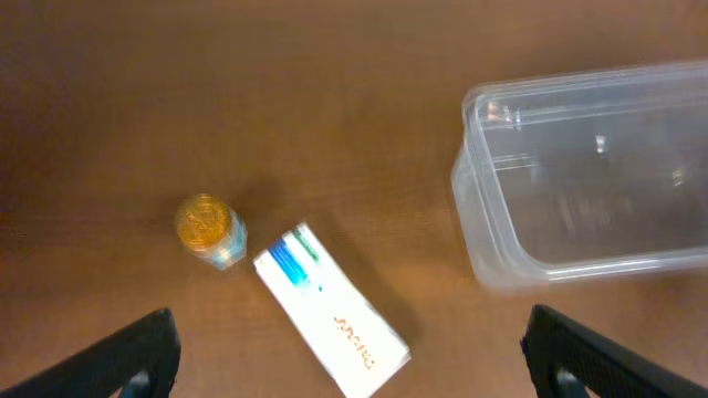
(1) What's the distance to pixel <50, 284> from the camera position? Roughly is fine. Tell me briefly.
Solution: 30cm or so.
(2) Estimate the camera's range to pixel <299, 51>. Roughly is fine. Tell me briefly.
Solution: 39cm or so.
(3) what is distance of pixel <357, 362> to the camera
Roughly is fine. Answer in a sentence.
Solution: Its depth is about 24cm.
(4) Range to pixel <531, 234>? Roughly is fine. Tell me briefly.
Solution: About 30cm from the camera.
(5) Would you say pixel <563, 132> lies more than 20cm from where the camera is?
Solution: yes
